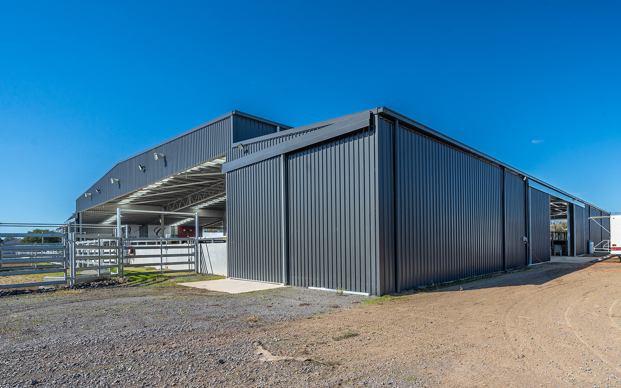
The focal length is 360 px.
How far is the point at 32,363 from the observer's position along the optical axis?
4.38 meters

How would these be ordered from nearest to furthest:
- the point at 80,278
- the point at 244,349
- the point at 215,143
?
the point at 244,349 → the point at 80,278 → the point at 215,143

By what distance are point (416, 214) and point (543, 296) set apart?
362 cm

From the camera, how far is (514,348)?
4.90 metres

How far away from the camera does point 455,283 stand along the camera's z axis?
1139 centimetres

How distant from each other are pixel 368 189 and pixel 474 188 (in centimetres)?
639

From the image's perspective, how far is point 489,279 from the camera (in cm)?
1248

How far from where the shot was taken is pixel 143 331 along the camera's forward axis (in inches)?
229

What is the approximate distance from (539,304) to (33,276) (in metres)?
19.6

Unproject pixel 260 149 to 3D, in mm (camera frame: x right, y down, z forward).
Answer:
(-2103, -1843, 15227)

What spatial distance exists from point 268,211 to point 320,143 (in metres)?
3.22

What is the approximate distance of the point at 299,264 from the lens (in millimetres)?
11070

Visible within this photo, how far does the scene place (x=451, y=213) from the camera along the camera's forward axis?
12.0m

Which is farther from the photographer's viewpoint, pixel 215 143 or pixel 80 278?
pixel 215 143

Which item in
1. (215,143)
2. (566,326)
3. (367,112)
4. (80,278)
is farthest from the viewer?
(215,143)

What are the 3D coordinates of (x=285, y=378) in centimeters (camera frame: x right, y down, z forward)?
(-26, 198, 390)

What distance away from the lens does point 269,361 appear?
441 cm

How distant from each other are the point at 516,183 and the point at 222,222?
36.2m

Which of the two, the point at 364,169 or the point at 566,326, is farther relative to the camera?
the point at 364,169

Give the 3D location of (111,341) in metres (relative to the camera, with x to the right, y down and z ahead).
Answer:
(-2.90, 2.15, 5.31)

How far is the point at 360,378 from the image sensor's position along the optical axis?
3.92m

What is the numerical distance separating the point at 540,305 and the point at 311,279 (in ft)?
18.6
